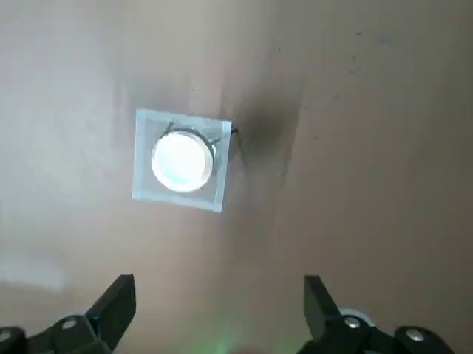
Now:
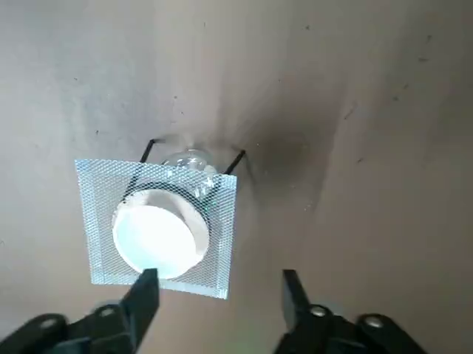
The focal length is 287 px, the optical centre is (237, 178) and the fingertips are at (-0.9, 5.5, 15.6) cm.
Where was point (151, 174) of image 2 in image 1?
[181, 122]
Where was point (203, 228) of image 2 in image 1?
[209, 157]
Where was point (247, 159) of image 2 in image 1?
[239, 136]
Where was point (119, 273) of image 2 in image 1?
[151, 190]
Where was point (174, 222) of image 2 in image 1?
[193, 148]
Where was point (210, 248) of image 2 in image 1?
[212, 173]
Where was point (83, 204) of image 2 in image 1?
[136, 140]
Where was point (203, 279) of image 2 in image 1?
[205, 196]
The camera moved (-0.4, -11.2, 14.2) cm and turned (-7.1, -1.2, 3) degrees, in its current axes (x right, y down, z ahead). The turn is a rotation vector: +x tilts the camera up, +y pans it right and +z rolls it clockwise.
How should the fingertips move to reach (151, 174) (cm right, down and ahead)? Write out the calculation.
Same point in image 1: (181, 122)
Lens distortion: small
Without the rotation = (181, 122) rotated by (7.1, 1.2, -3) degrees = (182, 87)
Parallax in y = 87 − 174 = -87 px
Pixels from centre = 87 − 178 = -91 px
Depth = (focal length × move down − pixels from centre × move ahead) / parallax = (287 × (-11.2) − (-91) × 14.2) / (-87) = (-3214.4 − (-1292.2)) / (-87) = -1922.2 / (-87) = 22.1 cm
Right of the camera = (x − centre x) × depth / focal length = (151 − 237) × 22.1 / 287 = -6.6 cm
Down from the camera = (y − centre y) × depth / focal length = (174 − 178) × 22.1 / 287 = -0.3 cm
Offset = (right, down, depth) − fingertips = (-6.6, -0.3, 22.1) − (-0.9, 5.5, 15.6) = (-5.7, -5.8, 6.5) cm
Between the fingers? no
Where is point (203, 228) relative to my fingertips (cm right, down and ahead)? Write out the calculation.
Same point in image 1: (209, 157)
Lens distortion: small
Without the rotation = (209, 157) rotated by (7.1, 1.2, -3) degrees = (213, 122)
Parallax in y = 122 − 228 = -106 px
Pixels from centre = 122 − 178 = -56 px
Depth = (focal length × move down − pixels from centre × move ahead) / parallax = (287 × (-11.2) − (-56) × 14.2) / (-106) = (-3214.4 − (-795.2)) / (-106) = -2419.2 / (-106) = 22.8 cm
Right of the camera = (x − centre x) × depth / focal length = (203 − 237) × 22.8 / 287 = -2.7 cm
Down from the camera = (y − centre y) × depth / focal length = (228 − 178) × 22.8 / 287 = 4.0 cm
Offset = (right, down, depth) − fingertips = (-2.7, 4.0, 22.8) − (-0.9, 5.5, 15.6) = (-1.8, -1.5, 7.2) cm
Between the fingers? no
